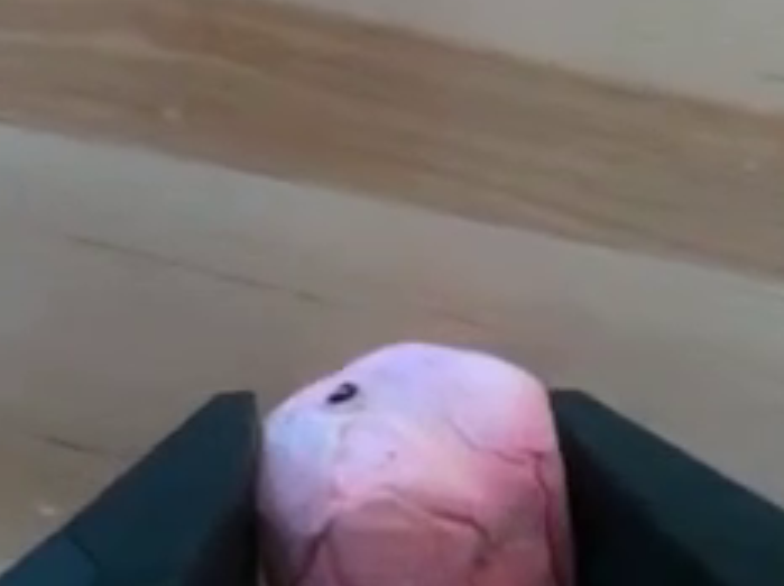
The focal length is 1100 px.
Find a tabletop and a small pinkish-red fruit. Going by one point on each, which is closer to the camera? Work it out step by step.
Tabletop: pixel (220, 45), depth ≈ 11.2 cm
Small pinkish-red fruit: pixel (412, 527), depth ≈ 8.3 cm
Compare the depths: 8.3 < 11.2
Closer to the camera: small pinkish-red fruit
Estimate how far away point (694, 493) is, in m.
0.082
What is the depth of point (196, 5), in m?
0.112
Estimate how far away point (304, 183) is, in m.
0.112
